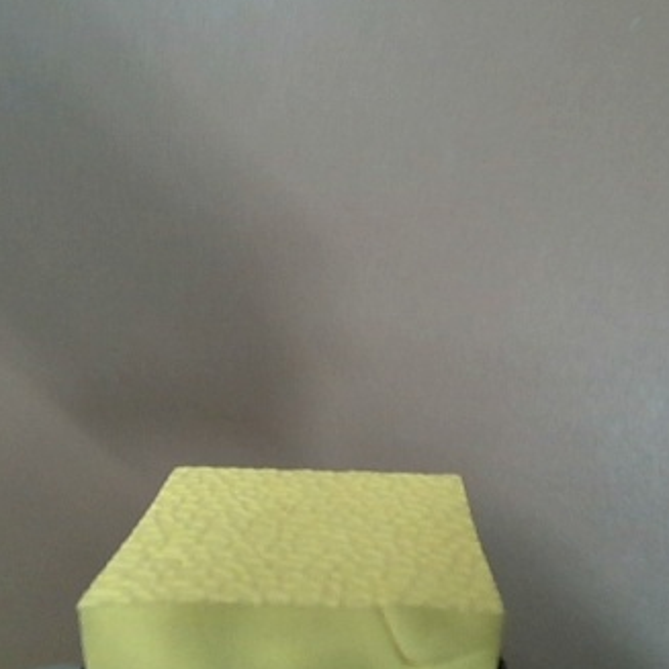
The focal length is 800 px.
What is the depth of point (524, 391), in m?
0.265
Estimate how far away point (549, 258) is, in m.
0.256
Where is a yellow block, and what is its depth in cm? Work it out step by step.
Position in the image: (291, 631)
Edge pixels: (84, 652), (498, 652)
Size in the image = 498 - 84 = 414 px
Real size ≈ 5.6 cm
Distance from the camera = focal length × real size / size in the image = 800 × 5.6 / 414 = 10.8 cm
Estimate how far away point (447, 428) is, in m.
0.269
